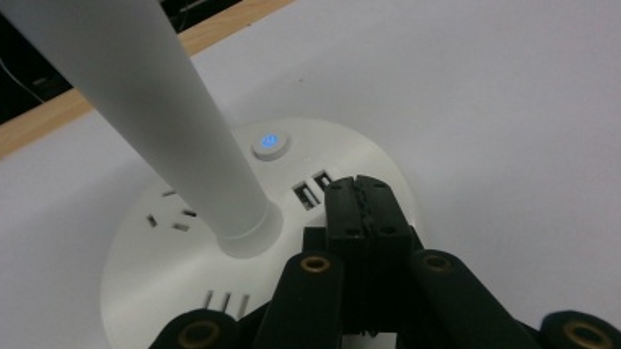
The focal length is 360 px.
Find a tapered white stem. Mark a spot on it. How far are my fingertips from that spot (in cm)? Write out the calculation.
Where the fingertips would meet: pixel (351, 219), depth ≈ 11.4 cm
Tapered white stem: pixel (162, 105), depth ≈ 7.4 cm
Ahead = object depth − fingertip depth = 7.4 − 11.4 = -4.0 cm
Right of the fingertips ≈ -4.3 cm
Down from the fingertips ≈ -2.6 cm
Distance = √(ahead² + right² + down²) = √((-4.0)² + (-4.3)² + (-2.6)²) = 6.4 cm
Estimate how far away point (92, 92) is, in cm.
6.9
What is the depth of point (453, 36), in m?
0.22
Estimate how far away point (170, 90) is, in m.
0.07
